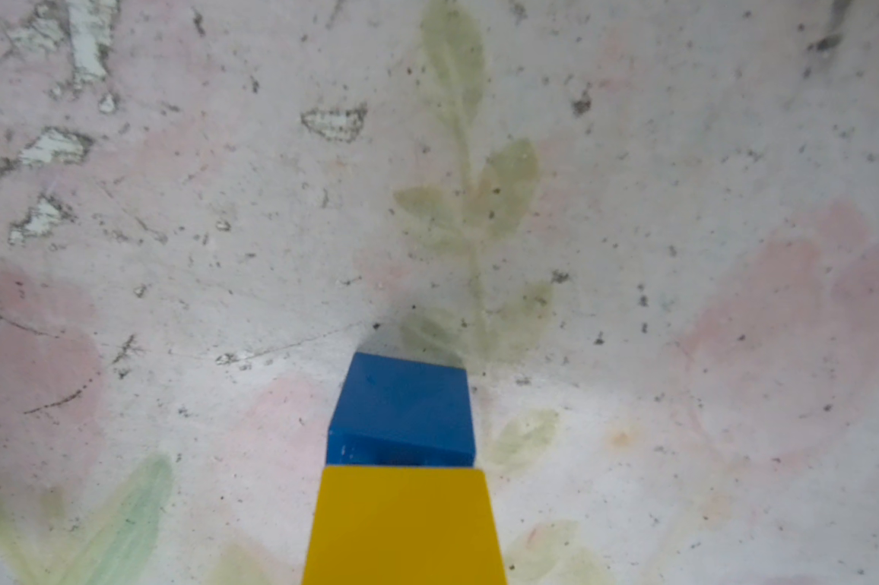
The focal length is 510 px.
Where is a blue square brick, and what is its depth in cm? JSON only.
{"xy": [402, 407], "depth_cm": 12.2}
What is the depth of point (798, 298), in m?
0.129
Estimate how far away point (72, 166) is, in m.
0.131
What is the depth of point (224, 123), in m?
0.124
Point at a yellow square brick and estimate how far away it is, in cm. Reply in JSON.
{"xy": [405, 572], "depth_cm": 8.0}
